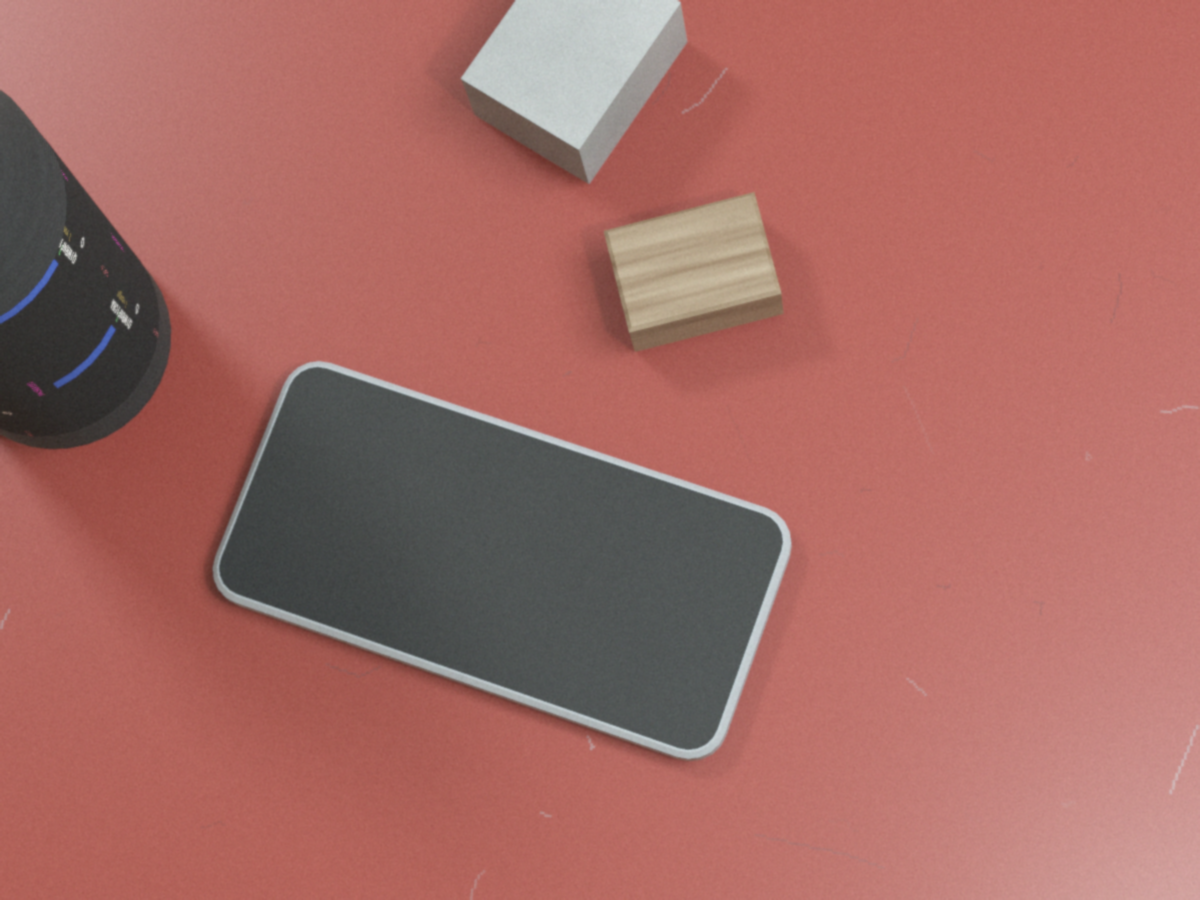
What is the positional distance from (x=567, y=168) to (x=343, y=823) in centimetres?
19.7

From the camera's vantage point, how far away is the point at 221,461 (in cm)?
85.3

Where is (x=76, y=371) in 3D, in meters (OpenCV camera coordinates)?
(-0.140, -0.021, 0.806)

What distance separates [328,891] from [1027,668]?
0.655ft

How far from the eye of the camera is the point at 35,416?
82.4 cm

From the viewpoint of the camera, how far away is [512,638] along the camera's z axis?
824 mm

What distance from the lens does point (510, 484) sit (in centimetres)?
83.5

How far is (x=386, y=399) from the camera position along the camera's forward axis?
0.845 meters

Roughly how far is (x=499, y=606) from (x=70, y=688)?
12.3 centimetres

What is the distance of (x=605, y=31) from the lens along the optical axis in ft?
2.769

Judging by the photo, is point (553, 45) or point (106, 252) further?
point (553, 45)

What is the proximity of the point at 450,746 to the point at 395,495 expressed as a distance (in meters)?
0.071

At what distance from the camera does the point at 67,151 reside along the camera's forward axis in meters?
0.882

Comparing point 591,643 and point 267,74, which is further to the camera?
point 267,74

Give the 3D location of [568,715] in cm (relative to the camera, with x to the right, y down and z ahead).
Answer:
(-0.9, 7.2, 81.8)

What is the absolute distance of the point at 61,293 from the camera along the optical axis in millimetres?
766
